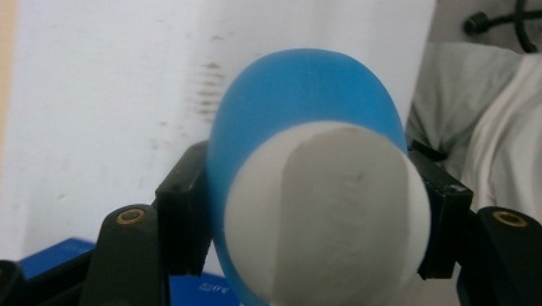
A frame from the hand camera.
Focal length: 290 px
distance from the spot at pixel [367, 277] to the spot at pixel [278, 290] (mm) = 20
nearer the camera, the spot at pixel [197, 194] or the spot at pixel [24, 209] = spot at pixel [197, 194]
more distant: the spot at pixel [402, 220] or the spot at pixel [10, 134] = spot at pixel [10, 134]
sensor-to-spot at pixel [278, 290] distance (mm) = 64
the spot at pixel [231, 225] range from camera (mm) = 65
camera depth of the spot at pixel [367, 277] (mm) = 65
